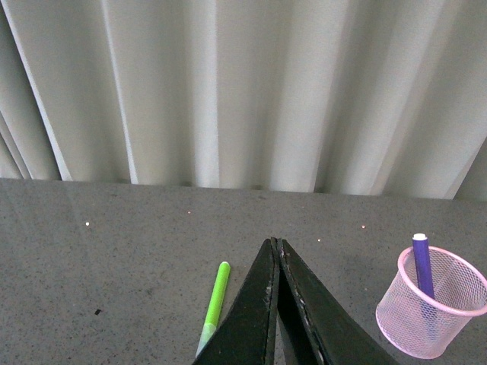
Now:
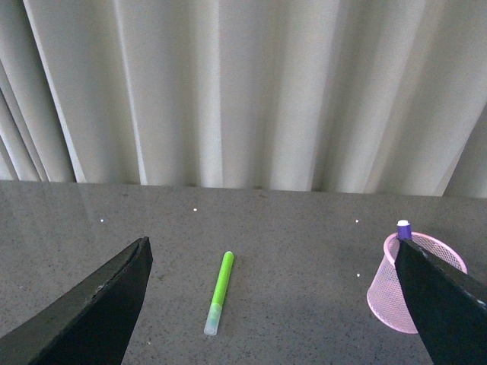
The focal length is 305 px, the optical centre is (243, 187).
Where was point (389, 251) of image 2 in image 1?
[404, 267]
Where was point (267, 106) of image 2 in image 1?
[268, 100]
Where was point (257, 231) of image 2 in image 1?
[256, 238]
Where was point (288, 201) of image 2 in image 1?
[289, 204]
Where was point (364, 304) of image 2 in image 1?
[373, 323]
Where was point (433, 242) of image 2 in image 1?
[452, 258]
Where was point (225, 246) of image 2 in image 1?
[221, 255]
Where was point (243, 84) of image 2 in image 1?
[242, 77]
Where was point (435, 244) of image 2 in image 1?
[455, 260]
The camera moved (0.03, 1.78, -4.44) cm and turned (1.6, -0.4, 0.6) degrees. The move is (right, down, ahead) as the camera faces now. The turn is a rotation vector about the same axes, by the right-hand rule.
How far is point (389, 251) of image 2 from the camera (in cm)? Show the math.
Same point in image 1: (404, 267)
Lens distortion: small
Corrected for the turn = (404, 267) rotated by (-1.6, 0.4, -0.6) degrees = (409, 275)
Disparity in y = 275 - 251 = 24 px
Pixels from centre = 275 - 187 = 88 px
Depth = (focal length * move down - pixels from centre * move ahead) / disparity = (305 * 1.78 - 88 * (-4.44)) / 24 = (542.9 - (-390.72)) / 24 = 933.62 / 24 = 38.9 cm
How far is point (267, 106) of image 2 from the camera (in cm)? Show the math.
Same point in image 1: (268, 100)
Lens distortion: small
Corrected for the turn = (268, 100) rotated by (-1.6, 0.4, -0.6) degrees = (269, 109)
Disparity in y = 109 - 106 = 3 px, too small to triangulate
Depth ~ 58.3 cm
